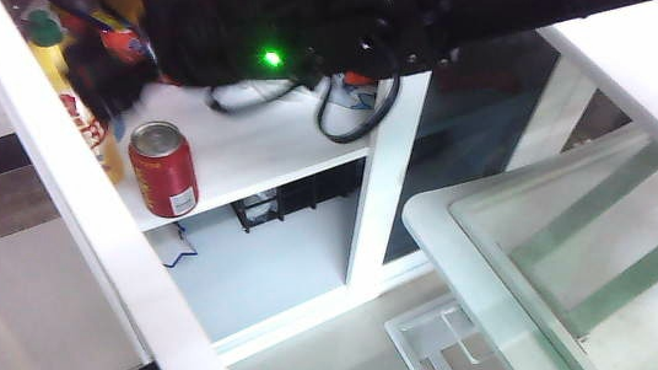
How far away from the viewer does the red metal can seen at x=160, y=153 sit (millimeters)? Estimated at 627 mm.
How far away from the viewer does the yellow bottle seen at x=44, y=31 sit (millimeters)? Estimated at 548 mm.
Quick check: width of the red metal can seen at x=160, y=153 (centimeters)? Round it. That'd be about 7 cm.
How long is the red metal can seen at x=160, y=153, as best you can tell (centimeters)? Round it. I'd say 12 cm.
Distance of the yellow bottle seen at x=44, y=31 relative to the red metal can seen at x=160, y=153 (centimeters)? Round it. About 16 cm, straight-line.
